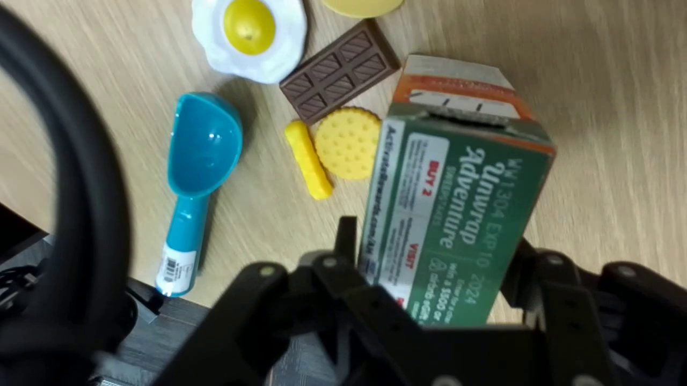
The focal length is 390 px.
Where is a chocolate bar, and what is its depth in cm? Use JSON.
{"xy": [356, 60], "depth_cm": 22.0}
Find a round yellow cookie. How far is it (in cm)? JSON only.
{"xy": [346, 135], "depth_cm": 24.3}
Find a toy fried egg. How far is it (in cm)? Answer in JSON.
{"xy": [249, 31], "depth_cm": 21.8}
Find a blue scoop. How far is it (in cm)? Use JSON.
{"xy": [206, 143], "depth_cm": 25.3}
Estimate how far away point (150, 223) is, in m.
0.321
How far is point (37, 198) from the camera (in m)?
0.329
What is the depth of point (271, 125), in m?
0.256
